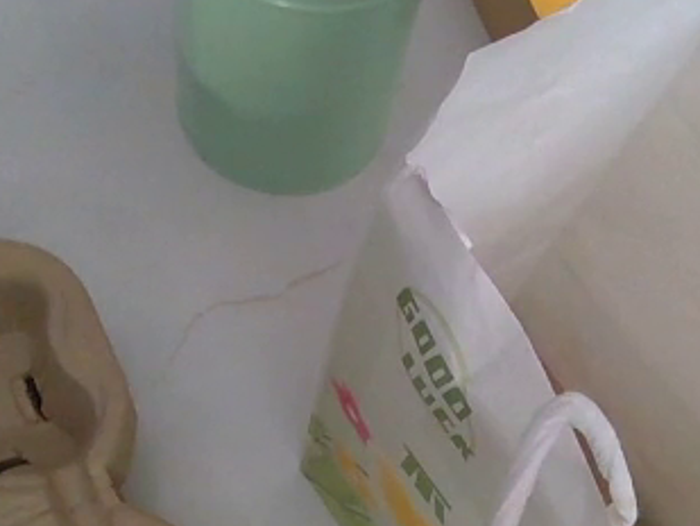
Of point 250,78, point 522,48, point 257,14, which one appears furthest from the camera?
point 250,78

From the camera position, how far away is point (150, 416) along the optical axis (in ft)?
1.30

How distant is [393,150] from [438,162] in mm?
284

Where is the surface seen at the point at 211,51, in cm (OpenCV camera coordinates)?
(-5.3, -8.3, 37.1)

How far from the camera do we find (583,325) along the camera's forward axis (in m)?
0.34

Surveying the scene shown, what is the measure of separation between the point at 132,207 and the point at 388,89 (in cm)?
13.3

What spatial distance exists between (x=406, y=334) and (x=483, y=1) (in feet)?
1.19

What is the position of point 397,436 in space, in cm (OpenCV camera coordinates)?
(1.2, 4.5, 22.7)

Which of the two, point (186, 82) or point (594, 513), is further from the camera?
point (186, 82)

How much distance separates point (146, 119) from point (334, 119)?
110 millimetres

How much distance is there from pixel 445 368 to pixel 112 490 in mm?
178

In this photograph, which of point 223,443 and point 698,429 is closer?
point 698,429

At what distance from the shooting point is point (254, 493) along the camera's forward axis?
0.39m

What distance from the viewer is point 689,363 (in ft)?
0.98

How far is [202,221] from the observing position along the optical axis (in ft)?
1.45

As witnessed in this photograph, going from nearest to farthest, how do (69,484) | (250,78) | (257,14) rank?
(69,484), (257,14), (250,78)

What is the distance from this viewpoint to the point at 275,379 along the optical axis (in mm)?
411

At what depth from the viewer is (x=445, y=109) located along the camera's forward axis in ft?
0.59

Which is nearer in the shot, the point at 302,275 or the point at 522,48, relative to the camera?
the point at 522,48

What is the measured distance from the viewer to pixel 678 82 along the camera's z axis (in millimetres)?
235

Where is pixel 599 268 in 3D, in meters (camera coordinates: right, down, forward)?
(0.089, 0.002, 0.311)

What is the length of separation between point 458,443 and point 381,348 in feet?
0.10

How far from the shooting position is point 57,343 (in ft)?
1.08
